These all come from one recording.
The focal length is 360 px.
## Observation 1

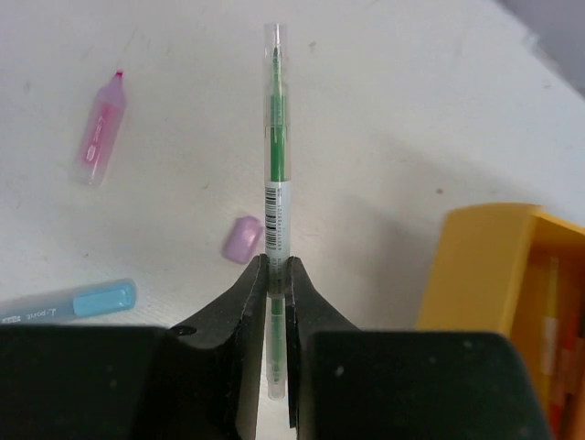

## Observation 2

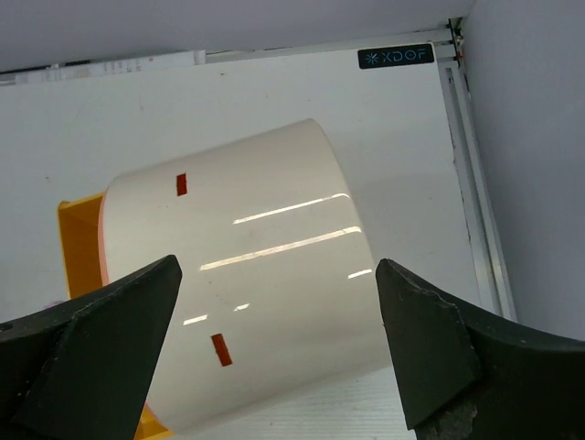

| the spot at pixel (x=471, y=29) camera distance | 52.7 centimeters |
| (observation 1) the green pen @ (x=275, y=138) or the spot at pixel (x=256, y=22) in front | The green pen @ (x=275, y=138) |
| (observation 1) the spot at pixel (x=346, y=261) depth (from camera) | 36.9 centimeters |
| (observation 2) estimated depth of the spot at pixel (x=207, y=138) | 52.3 centimeters |
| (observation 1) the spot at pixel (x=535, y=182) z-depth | 43.4 centimeters |
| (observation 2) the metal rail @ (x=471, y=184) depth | 49.8 centimeters |
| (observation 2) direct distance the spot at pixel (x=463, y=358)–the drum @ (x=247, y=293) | 15.9 centimeters |
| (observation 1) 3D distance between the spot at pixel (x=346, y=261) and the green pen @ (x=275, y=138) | 25.4 centimeters |
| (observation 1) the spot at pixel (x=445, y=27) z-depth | 40.3 centimeters |
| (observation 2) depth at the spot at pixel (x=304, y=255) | 22.2 centimeters |
